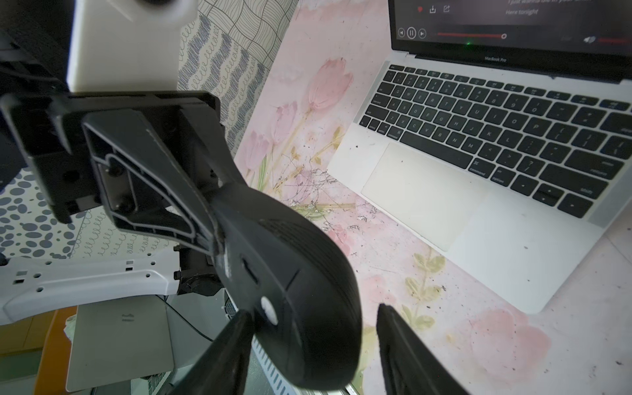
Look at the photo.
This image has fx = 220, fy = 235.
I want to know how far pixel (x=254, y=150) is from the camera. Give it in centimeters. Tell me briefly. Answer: Along the camera's viewing axis, pixel (x=254, y=150) is 59.2 cm out.
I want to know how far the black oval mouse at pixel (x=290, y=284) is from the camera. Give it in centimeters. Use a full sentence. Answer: Along the camera's viewing axis, the black oval mouse at pixel (x=290, y=284) is 6.7 cm out.
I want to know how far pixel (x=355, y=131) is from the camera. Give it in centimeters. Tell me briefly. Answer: Along the camera's viewing axis, pixel (x=355, y=131) is 37.9 cm out.
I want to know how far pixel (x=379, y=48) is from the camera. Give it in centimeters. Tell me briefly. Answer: Along the camera's viewing axis, pixel (x=379, y=48) is 39.0 cm out.
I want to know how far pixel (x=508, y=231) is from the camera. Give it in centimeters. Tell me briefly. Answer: Along the camera's viewing axis, pixel (x=508, y=231) is 22.6 cm out.
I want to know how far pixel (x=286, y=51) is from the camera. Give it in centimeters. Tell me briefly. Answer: Along the camera's viewing axis, pixel (x=286, y=51) is 58.8 cm out.
